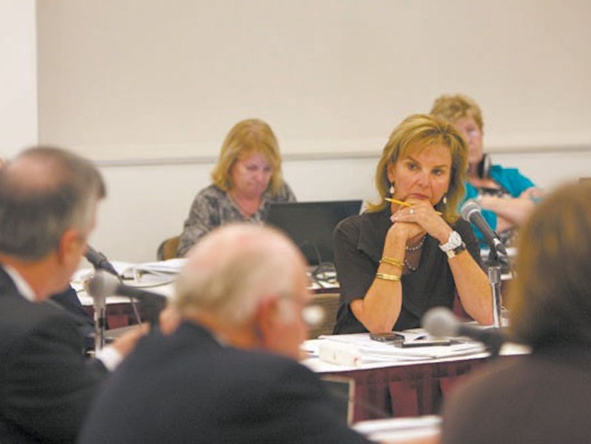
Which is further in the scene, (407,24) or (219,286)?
(407,24)

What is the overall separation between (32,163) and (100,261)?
2.28m

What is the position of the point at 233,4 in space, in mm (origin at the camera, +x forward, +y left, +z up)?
(13358, 370, 1300)

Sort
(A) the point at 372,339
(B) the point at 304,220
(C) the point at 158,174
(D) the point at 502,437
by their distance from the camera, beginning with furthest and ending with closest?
1. (C) the point at 158,174
2. (B) the point at 304,220
3. (A) the point at 372,339
4. (D) the point at 502,437

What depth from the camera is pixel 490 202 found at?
884 centimetres

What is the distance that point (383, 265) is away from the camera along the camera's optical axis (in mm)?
7041

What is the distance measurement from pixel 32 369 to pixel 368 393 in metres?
2.02

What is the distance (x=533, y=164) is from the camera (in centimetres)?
1434

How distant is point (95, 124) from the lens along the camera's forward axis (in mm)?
13072

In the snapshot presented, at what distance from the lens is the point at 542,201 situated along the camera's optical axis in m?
3.24

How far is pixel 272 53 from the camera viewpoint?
13539mm

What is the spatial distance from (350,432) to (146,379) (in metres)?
0.34

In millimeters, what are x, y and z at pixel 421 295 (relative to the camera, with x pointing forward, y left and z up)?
(7256, -408, -240)

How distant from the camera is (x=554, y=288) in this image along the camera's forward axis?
3072 mm

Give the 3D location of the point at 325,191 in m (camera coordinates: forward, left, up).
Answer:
(13.58, -0.18, 0.19)

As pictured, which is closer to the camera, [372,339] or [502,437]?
[502,437]

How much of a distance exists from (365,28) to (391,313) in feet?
23.3

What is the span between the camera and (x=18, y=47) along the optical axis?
11.6 metres

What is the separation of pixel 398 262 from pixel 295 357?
353 centimetres

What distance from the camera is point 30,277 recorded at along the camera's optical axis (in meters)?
4.23

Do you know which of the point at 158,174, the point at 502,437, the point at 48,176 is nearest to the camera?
the point at 502,437

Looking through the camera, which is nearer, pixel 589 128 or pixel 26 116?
pixel 26 116

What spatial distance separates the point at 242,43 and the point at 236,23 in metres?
0.13
